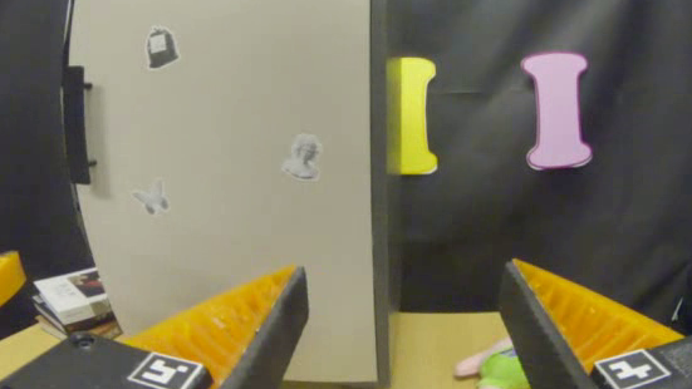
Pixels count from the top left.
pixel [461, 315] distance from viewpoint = 839 mm
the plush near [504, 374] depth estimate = 557 mm
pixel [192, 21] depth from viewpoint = 406 mm
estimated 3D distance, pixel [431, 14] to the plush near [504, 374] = 900 mm
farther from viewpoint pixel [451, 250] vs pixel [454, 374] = Pixel [451, 250]
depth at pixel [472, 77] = 885 mm
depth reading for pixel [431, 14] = 879 mm
